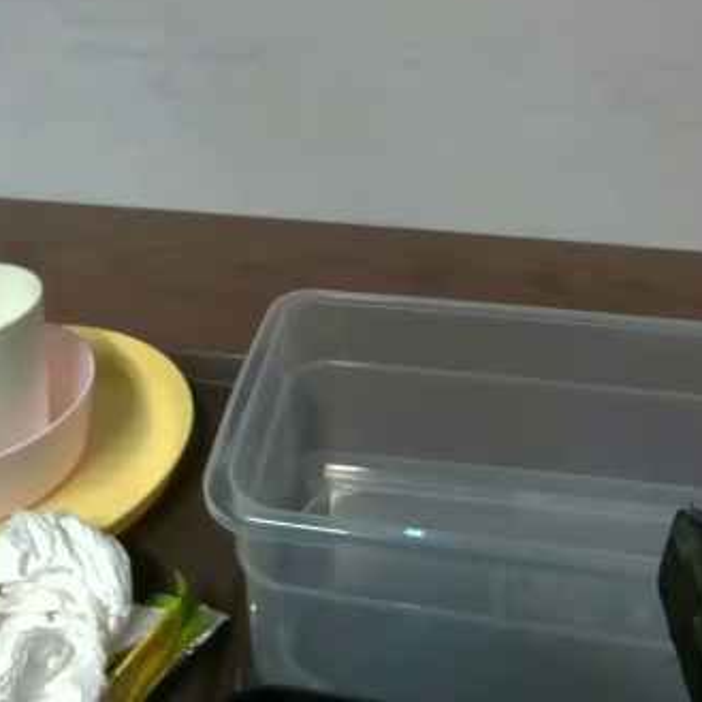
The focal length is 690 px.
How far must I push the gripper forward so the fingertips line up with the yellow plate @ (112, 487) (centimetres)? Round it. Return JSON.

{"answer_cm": 19}

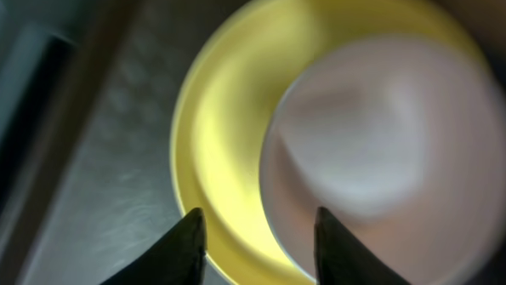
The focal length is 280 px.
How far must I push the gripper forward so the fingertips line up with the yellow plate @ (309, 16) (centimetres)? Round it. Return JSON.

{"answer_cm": 10}

